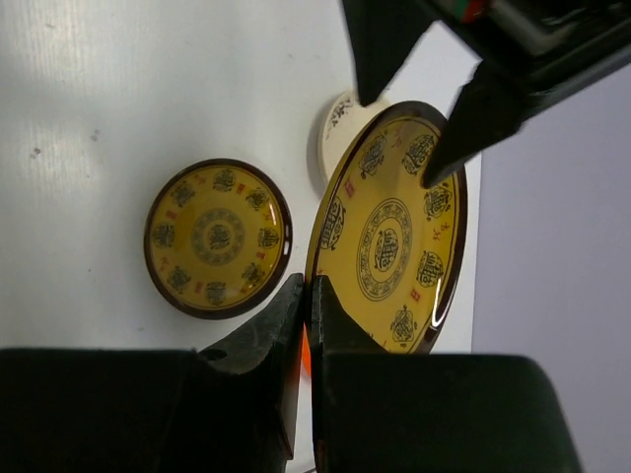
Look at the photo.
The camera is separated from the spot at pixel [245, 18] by 368 millimeters.
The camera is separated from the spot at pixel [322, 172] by 440 millimeters.
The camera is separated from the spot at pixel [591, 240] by 586 millimeters.
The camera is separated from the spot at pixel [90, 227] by 299 millimeters.
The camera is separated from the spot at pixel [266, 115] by 393 millimeters.
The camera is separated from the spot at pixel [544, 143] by 625 millimeters.
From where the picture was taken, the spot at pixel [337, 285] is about 175 millimeters away.
